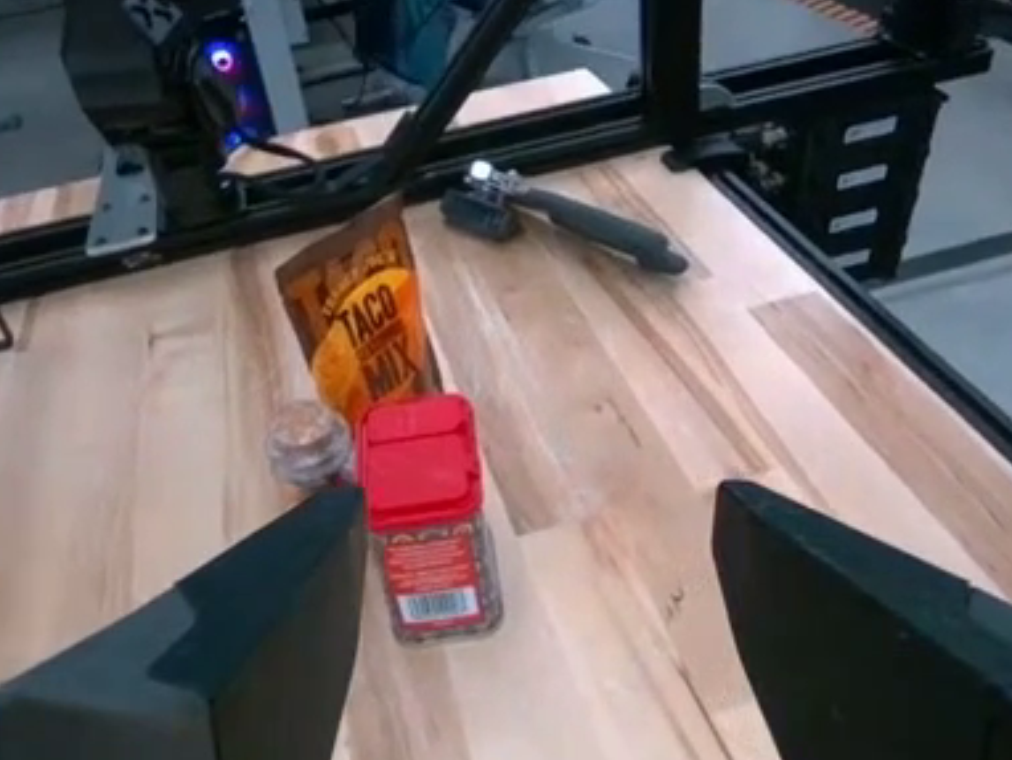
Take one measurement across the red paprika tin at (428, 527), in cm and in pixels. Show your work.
Physical size ≈ 9.7 cm
Endpoints: (409, 401), (445, 636)
Size in the image = √((445 - 409)² + (636 - 401)²) = 238 px
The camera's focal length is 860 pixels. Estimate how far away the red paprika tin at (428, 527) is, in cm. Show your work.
Distance from the camera = focal length · physical size / size in the image = 860 · 9.7 / 238 = 35.1 cm
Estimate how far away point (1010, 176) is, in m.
2.051
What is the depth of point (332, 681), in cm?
8.9
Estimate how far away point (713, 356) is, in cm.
47.6
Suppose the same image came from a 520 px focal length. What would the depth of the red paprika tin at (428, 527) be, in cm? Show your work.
Distance from the camera = focal length · physical size / size in the image = 520 · 9.7 / 238 = 21.2 cm
